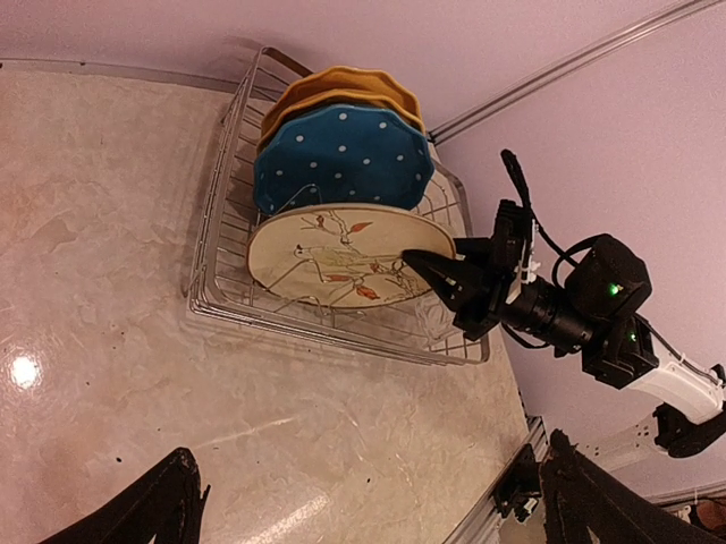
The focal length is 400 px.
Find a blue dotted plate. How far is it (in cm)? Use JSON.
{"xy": [338, 153], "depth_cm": 40.3}
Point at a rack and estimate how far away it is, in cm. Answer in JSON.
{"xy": [412, 331], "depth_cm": 60.0}
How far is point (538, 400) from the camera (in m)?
0.866
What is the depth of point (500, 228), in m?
0.295
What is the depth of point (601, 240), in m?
0.322
